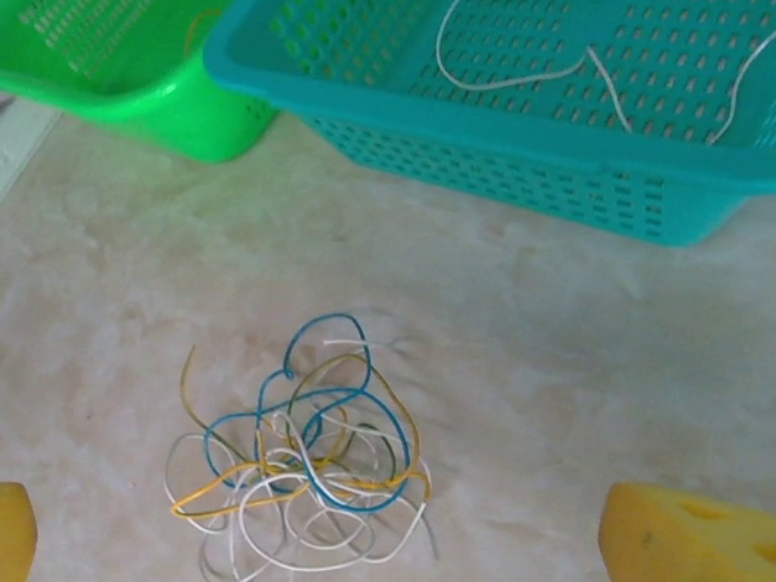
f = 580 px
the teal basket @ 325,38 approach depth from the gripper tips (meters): 0.28
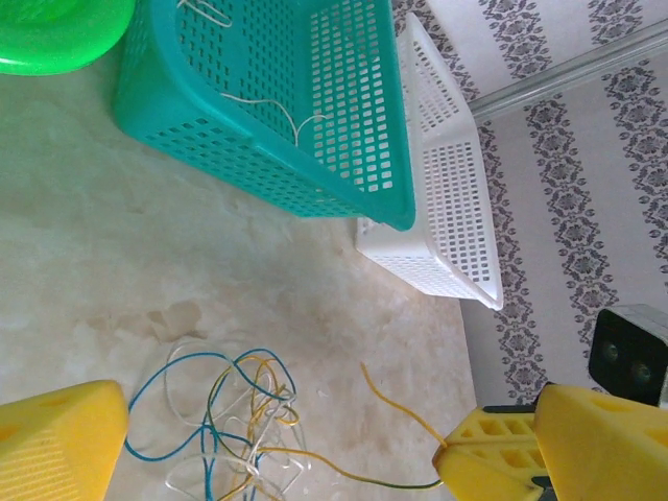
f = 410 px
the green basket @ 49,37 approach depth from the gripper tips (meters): 0.09
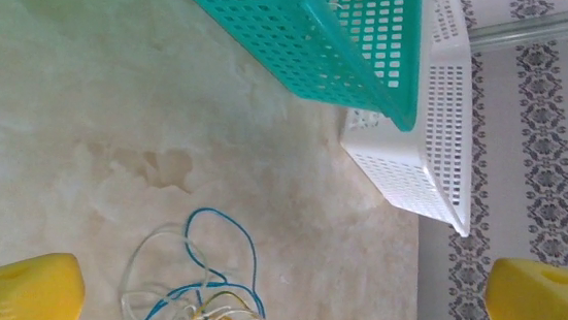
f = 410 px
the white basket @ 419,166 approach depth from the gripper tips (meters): 0.27
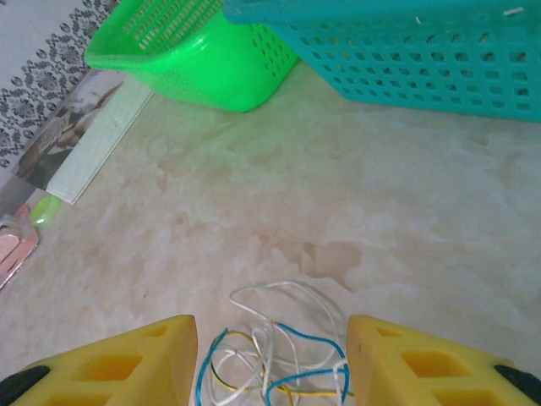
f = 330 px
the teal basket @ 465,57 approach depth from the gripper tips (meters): 0.09
